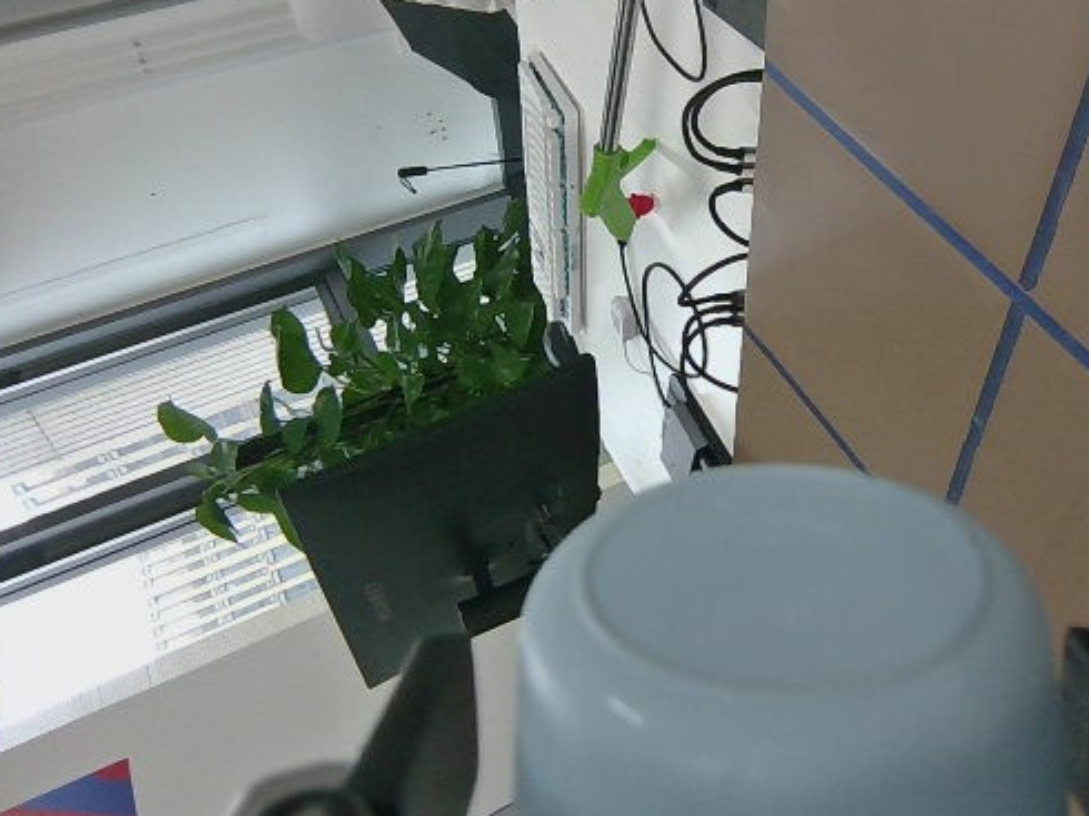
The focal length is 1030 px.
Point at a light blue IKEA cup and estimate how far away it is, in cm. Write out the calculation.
Pixel: (761, 643)
Opposite edges: (521, 644), (1050, 644)
Apparent size = 1050 - 521 = 529 px
True size ≈ 6.0 cm
Depth = focal length · true size / apparent size = 1030 · 6.0 / 529 = 11.7 cm
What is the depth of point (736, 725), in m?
0.105
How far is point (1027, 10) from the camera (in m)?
0.445
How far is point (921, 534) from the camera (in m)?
0.123
